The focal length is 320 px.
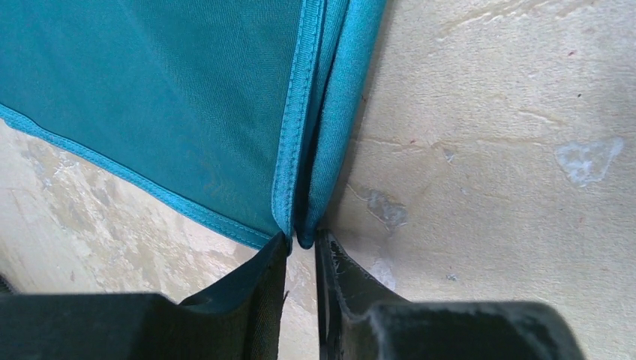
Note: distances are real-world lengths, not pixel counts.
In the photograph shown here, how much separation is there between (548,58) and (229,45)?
0.369 ft

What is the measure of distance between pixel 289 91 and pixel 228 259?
10.5 cm

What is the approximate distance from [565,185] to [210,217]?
0.500 ft

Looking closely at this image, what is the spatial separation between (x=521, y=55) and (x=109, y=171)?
8.02 inches

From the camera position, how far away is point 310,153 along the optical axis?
13.1 centimetres

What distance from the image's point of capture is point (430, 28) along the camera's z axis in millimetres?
104

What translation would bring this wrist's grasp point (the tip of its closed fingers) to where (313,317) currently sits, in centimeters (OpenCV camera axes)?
(0.2, 4.9, 2.9)

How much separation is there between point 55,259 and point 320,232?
0.244m

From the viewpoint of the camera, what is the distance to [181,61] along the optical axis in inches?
5.40

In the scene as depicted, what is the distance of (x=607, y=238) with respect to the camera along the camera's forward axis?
110mm

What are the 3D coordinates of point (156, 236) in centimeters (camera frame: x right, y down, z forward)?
(-10.3, 3.3, 19.8)

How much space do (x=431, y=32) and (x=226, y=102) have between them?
0.085 m

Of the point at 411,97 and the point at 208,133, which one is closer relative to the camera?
the point at 411,97

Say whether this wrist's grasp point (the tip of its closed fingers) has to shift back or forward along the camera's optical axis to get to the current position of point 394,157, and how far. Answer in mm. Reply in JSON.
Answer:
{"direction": "back", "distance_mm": 23}

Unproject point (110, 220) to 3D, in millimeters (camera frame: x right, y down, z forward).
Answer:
(-138, 25, 208)

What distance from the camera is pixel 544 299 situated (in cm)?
12.7

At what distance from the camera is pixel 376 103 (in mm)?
119

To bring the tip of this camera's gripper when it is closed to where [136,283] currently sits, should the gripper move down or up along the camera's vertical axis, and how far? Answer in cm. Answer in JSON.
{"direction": "down", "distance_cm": 4.6}

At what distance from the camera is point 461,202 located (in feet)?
0.404

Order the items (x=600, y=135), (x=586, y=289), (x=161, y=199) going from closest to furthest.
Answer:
(x=600, y=135)
(x=586, y=289)
(x=161, y=199)

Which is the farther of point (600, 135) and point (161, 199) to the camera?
point (161, 199)

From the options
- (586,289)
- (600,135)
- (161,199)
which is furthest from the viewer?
(161,199)

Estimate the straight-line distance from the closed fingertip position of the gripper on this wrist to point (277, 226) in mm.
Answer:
16

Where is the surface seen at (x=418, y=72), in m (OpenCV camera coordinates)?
(0.033, -0.038, 0.110)

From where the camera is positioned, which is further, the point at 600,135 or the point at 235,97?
the point at 235,97

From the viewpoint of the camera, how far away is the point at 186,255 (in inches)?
7.66

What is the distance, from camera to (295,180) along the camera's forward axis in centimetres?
13.4
